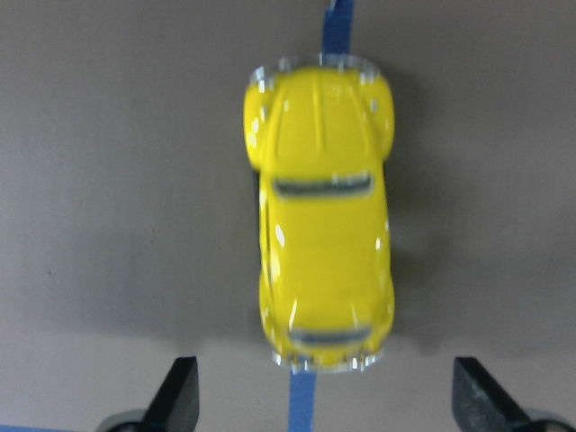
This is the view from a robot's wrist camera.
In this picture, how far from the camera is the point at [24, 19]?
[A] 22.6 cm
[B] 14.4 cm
[B]
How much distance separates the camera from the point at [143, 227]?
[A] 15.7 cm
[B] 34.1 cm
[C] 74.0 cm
[A]
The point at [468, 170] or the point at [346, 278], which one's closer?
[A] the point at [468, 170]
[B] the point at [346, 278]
[B]
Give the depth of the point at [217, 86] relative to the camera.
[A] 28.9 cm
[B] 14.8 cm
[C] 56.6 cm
[B]
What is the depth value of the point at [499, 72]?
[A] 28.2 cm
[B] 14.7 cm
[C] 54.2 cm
[B]
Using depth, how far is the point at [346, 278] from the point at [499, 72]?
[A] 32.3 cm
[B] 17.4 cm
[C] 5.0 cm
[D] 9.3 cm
[D]
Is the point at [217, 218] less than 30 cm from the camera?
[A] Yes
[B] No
[A]
